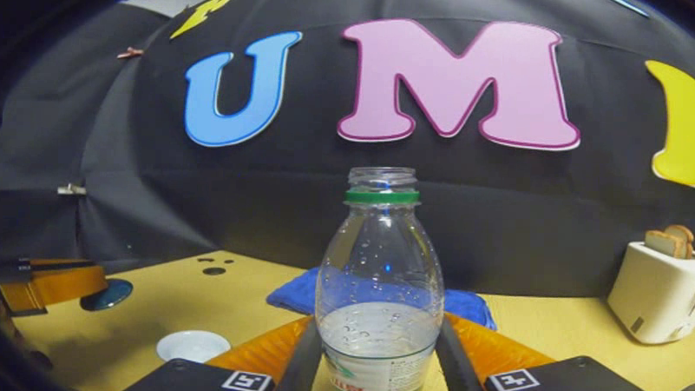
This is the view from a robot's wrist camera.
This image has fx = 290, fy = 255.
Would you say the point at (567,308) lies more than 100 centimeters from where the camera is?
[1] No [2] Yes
[1] No
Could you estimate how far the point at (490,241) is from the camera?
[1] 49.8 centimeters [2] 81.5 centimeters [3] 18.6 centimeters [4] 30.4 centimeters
[1] 49.8 centimeters
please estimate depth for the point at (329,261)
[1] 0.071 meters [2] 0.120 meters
[2] 0.120 meters
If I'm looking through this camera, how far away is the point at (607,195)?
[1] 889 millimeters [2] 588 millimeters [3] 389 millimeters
[3] 389 millimeters
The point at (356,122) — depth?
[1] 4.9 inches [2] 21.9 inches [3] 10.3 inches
[2] 21.9 inches
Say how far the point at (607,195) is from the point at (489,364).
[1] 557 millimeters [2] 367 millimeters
[1] 557 millimeters
